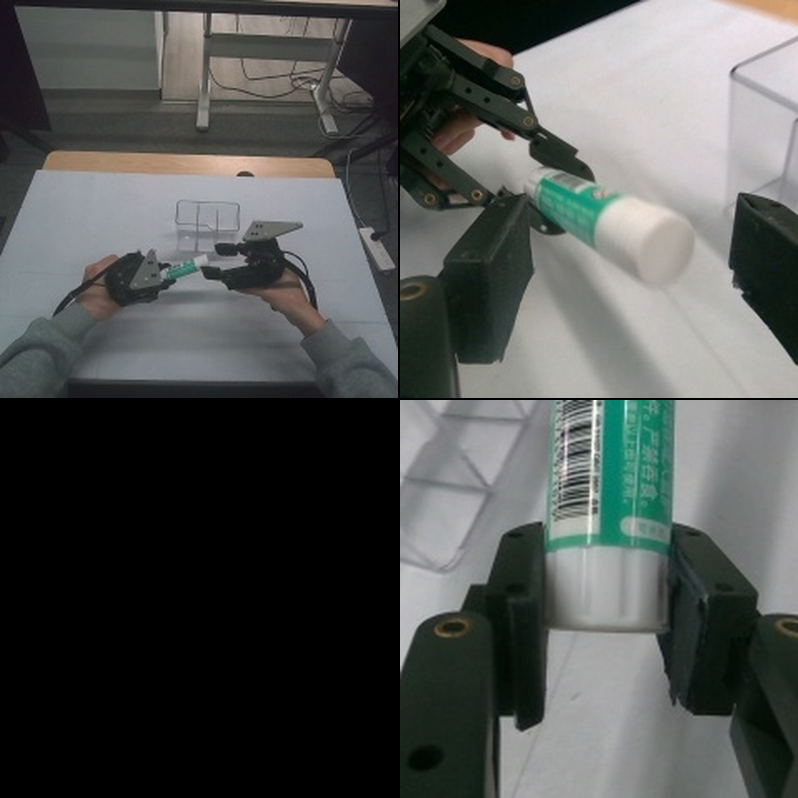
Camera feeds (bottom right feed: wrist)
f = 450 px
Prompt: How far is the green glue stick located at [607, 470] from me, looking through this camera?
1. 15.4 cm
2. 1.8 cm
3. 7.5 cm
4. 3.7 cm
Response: 3

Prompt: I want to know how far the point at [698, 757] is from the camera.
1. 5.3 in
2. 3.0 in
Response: 1

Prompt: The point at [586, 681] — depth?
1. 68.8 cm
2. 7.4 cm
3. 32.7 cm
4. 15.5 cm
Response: 4

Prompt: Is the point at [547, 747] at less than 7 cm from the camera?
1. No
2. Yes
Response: 1

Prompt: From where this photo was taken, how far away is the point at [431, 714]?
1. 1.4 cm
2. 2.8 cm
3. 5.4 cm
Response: 3

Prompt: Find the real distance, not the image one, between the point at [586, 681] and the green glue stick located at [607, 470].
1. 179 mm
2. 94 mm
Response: 2

